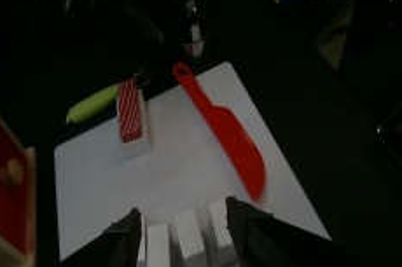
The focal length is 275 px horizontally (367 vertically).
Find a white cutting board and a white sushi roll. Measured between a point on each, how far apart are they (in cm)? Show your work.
White cutting board: at (121, 183), depth ≈ 34.2 cm
White sushi roll: at (187, 250), depth ≈ 25.0 cm
Offset in the image plane ≈ 9.0 cm
Depth offset = 34.2 − 25.0 = 9.2 cm
Distance = √(offset in the image plane² + depth offset²) = √(9.0² + 9.2²) = 12.9 cm
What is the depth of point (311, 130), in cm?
33.0
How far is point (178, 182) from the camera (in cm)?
32.9
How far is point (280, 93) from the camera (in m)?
0.36
